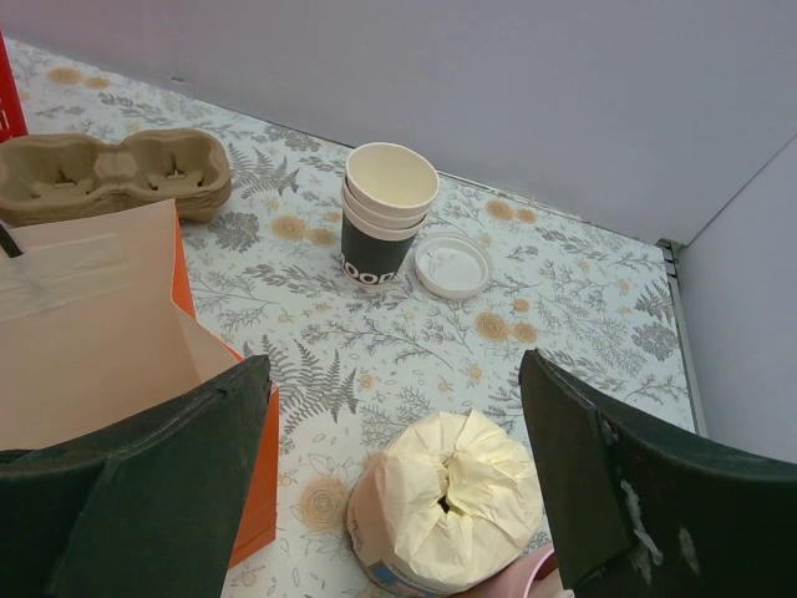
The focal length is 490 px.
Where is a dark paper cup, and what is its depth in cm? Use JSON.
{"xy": [375, 252], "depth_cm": 48.8}
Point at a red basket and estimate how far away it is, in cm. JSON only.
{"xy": [13, 121], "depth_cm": 47.9}
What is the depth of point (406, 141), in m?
0.697
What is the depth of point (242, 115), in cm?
68.0
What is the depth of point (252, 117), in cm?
68.2
